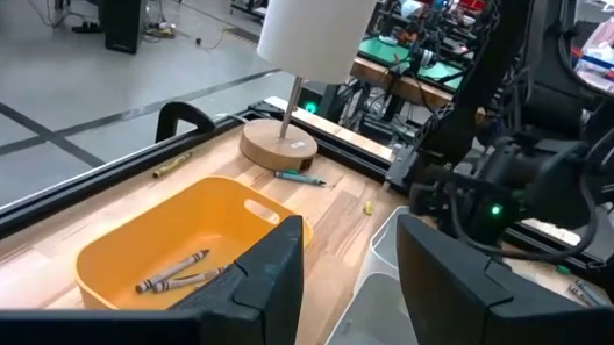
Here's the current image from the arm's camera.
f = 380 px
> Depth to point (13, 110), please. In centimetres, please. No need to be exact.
206
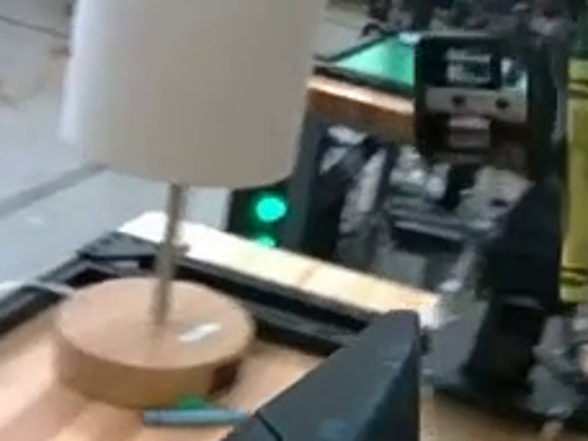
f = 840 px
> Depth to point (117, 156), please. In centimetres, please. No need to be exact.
56
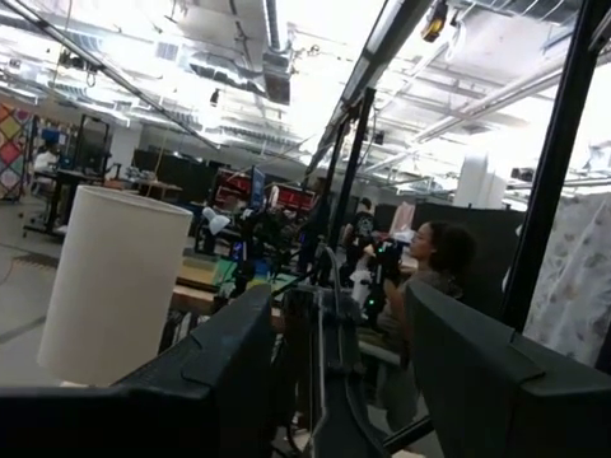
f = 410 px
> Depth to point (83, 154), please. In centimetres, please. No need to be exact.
534
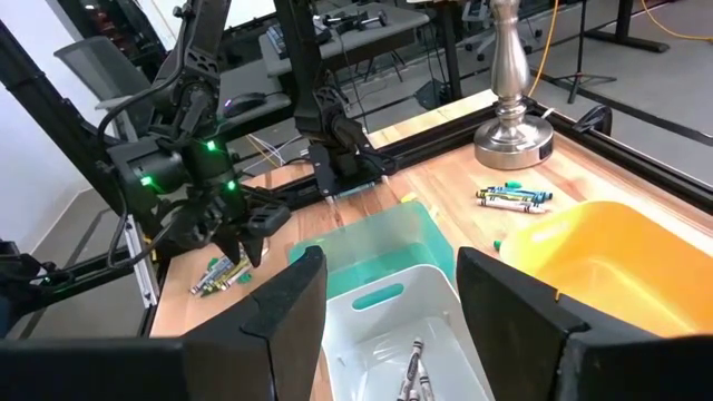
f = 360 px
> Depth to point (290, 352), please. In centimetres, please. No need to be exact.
7
